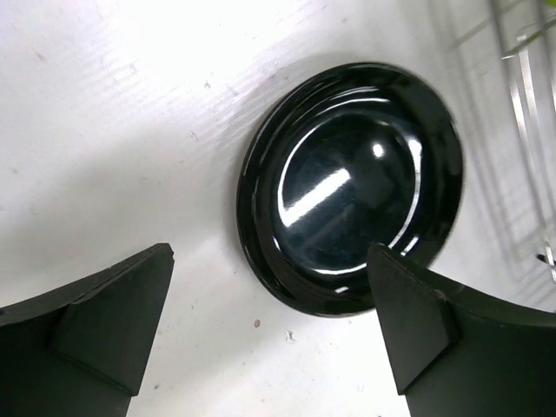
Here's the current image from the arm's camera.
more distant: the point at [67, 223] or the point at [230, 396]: the point at [230, 396]
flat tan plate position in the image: flat tan plate not visible
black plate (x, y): [347, 182]
